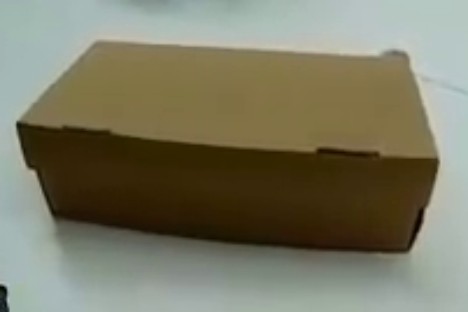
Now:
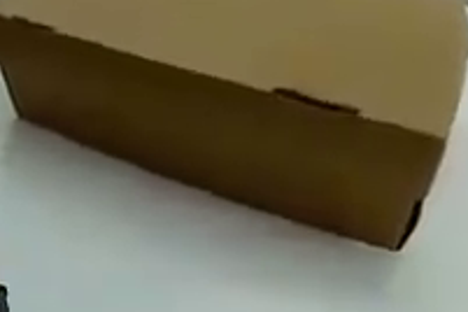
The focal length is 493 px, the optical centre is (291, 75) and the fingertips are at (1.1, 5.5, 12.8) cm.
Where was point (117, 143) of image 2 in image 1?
[162, 220]
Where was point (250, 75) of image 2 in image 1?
[286, 142]
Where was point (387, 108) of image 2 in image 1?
[390, 146]
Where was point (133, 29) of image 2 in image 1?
[163, 121]
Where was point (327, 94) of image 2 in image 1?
[352, 145]
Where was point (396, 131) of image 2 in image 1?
[403, 161]
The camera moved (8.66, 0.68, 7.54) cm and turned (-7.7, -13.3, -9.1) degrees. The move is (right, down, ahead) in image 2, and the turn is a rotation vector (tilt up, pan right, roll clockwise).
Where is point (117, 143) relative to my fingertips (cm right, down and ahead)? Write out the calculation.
Same point in image 1: (162, 220)
Lens distortion: significant, but it mostly cancels in the depth
With the camera's turn undone = (162, 220) rotated by (7.7, 13.3, 9.1) degrees = (266, 135)
Shift in x = 266 - 117 = 149 px
Pixels from centre = 266 - 291 = -25 px
Depth = (focal length * move right - pixels from centre * move ahead) / shift = (493 * 8.66 - (-25) * 7.54) / 149 = (4269.38 - (-188.5)) / 149 = 4457.88 / 149 = 29.9 cm
Right of the camera ~ -11.1 cm
Down from the camera ~ 4.3 cm
Offset = (right, down, depth) - fingertips = (-11.1, 4.3, 29.9) - (1.1, 5.5, 12.8) = (-12.2, -1.2, 17.1) cm
Between the fingers? no
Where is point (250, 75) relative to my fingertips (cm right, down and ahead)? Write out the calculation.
Same point in image 1: (286, 142)
Lens distortion: small
With the camera's turn undone = (286, 142) rotated by (7.7, 13.3, 9.1) degrees = (396, 84)
Shift in x = 396 - 250 = 146 px
Pixels from centre = 396 - 291 = 105 px
Depth = (focal length * move right - pixels from centre * move ahead) / shift = (493 * 8.66 - 105 * 7.54) / 146 = (4269.38 - 791.7) / 146 = 3477.68 / 146 = 23.8 cm
Right of the camera = (x - centre x) * depth / focal length = (250 - 291) * 23.8 / 493 = -2.0 cm
Down from the camera = (y - centre y) * depth / focal length = (75 - 75) * 23.8 / 493 = 0.0 cm
Offset = (right, down, depth) - fingertips = (-2.0, 0.0, 23.8) - (1.1, 5.5, 12.8) = (-3.1, -5.5, 11.0) cm
Between the fingers? no
